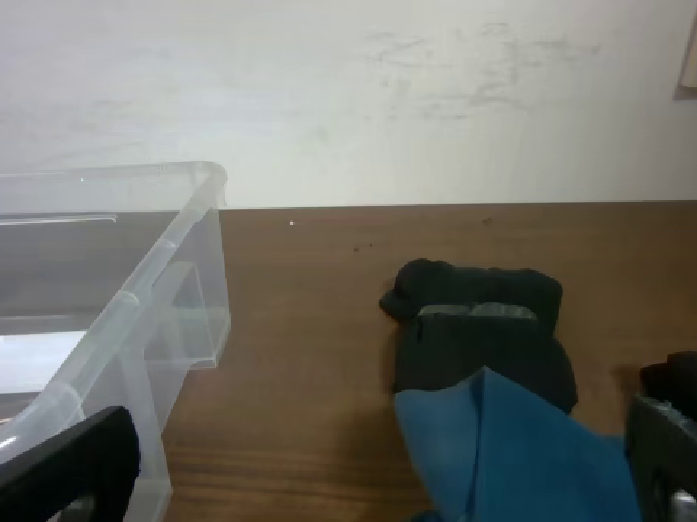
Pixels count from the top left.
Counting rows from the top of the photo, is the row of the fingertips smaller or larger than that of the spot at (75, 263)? Larger.
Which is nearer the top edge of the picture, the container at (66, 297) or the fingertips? The container at (66, 297).
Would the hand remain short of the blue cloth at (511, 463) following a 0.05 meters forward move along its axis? Yes.
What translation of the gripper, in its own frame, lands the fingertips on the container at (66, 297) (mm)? 276 millimeters to the left, 142 millimeters down, 307 millimeters forward.
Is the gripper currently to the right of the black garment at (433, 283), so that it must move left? No.
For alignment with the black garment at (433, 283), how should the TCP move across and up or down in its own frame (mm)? 60 millimeters to the right, 115 millimeters down.
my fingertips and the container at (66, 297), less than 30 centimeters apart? No.
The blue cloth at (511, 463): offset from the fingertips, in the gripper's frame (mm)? 64 millimeters to the right, 91 millimeters down, 74 millimeters forward.
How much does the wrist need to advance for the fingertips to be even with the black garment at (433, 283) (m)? 0.29 meters.
